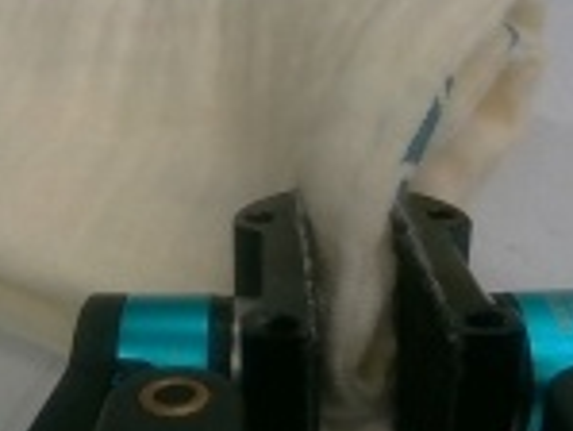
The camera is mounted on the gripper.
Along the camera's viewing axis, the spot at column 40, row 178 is 13 cm out.
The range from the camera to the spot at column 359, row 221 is 10 cm.
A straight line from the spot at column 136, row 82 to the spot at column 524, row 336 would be 9 cm long.
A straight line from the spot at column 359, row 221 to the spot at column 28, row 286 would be 5 cm long.
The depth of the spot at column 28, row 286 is 12 cm.
